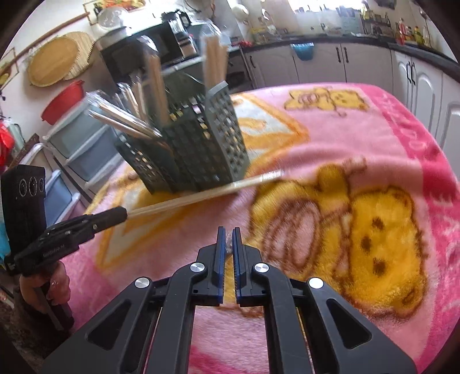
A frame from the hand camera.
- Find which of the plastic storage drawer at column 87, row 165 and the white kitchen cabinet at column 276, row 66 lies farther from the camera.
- The white kitchen cabinet.
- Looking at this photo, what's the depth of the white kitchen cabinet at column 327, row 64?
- About 0.922 metres.
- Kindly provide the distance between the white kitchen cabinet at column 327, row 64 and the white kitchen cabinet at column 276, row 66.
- About 0.437 metres.
